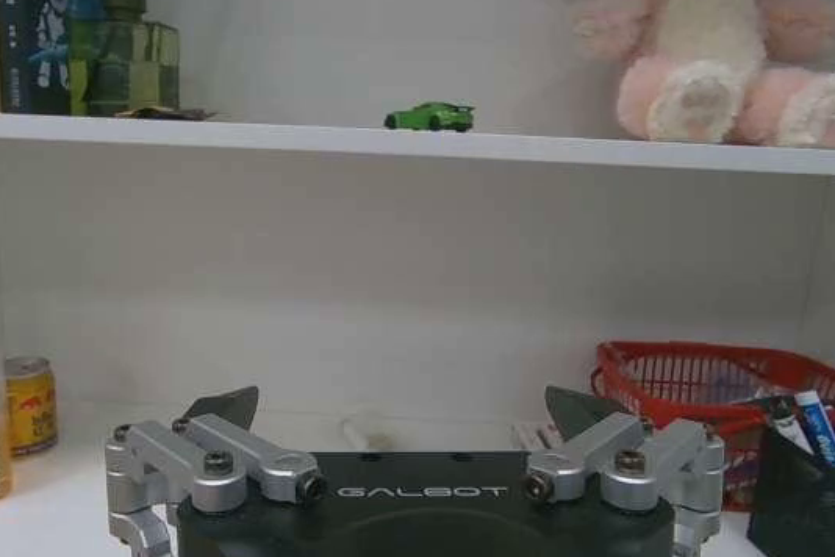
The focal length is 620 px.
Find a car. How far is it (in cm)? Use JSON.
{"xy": [430, 114], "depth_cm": 50.4}
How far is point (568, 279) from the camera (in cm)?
72.1
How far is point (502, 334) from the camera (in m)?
0.736
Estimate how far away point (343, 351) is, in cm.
74.6
